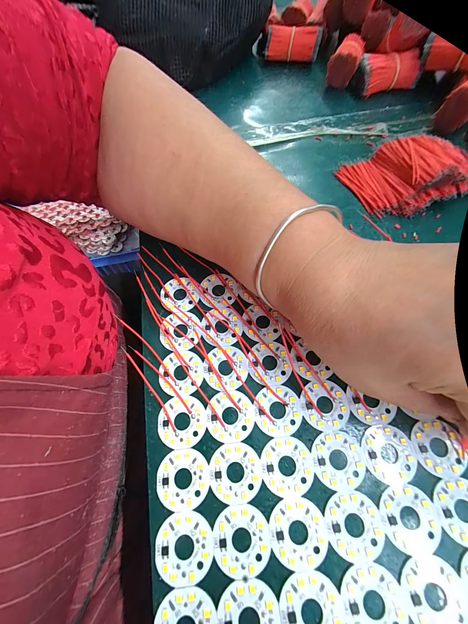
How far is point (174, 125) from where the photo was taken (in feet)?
0.508

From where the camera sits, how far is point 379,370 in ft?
0.356

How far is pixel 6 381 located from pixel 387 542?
0.689ft

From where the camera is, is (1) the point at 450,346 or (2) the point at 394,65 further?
(2) the point at 394,65

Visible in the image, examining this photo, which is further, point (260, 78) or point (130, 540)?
point (260, 78)

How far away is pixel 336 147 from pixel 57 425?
0.351 metres

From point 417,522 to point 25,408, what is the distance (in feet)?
0.702

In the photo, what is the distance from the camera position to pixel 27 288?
5.16 inches

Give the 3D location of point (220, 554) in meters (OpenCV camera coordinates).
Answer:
(-0.007, 0.128, 0.128)

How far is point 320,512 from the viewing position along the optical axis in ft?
0.441

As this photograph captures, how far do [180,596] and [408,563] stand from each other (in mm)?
118

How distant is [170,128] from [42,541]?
0.235 metres

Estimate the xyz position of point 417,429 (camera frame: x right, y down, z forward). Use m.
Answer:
(0.114, 0.073, 0.151)

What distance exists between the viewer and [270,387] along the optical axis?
0.537 ft

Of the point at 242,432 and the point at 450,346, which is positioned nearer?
the point at 450,346

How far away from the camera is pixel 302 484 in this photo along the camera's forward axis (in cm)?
14.0

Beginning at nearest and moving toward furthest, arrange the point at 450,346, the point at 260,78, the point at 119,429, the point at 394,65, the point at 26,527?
1. the point at 450,346
2. the point at 26,527
3. the point at 119,429
4. the point at 394,65
5. the point at 260,78

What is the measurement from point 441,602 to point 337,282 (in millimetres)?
165

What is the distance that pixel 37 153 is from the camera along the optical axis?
0.150 metres

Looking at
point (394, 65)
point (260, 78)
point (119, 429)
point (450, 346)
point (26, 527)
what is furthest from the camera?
point (260, 78)

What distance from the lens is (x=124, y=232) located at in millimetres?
600

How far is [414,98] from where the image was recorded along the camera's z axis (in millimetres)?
303

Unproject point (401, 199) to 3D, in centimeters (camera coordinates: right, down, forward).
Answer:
(15.3, -10.3, 22.1)
